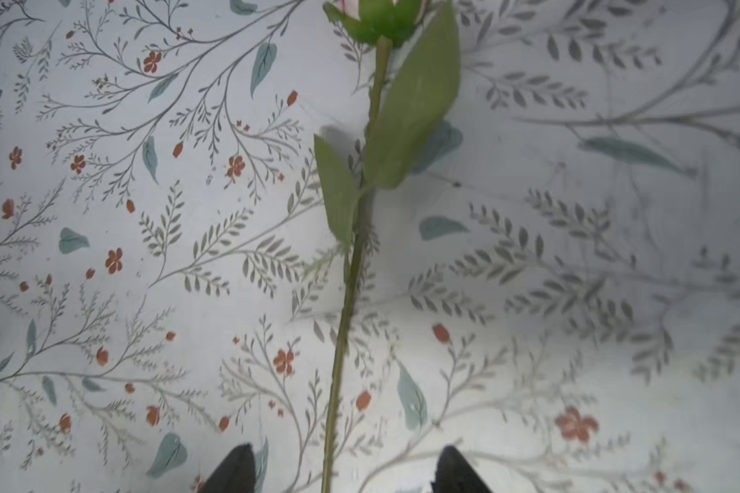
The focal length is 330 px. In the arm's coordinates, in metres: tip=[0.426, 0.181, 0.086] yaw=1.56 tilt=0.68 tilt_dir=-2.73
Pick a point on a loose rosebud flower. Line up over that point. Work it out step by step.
Loose rosebud flower: at (354, 273)
Spot straight below the gripper: (388, 405)
Error right in the picture ≈ -0.016 m
Error up in the picture ≈ 0.062 m
Picture right, in the arm's axes = (cos(yaw), sin(yaw)) = (cos(1.56), sin(1.56)) = (0.011, 1.000)
Picture up, in the arm's axes = (-sin(yaw), cos(yaw)) = (-1.000, 0.011)
Move = error right × picture right + error up × picture up = -0.016 × (0.011, 1.000) + 0.062 × (-1.000, 0.011) = (-0.062, -0.015) m
Goal = tip + move = (0.426, 0.181) + (-0.062, -0.015) = (0.364, 0.166) m
Length of the move = √((-0.062)² + (-0.015)²) = 0.064 m
Lined up already (within 0.02 m)? 0.064 ≥ 0.02, so no
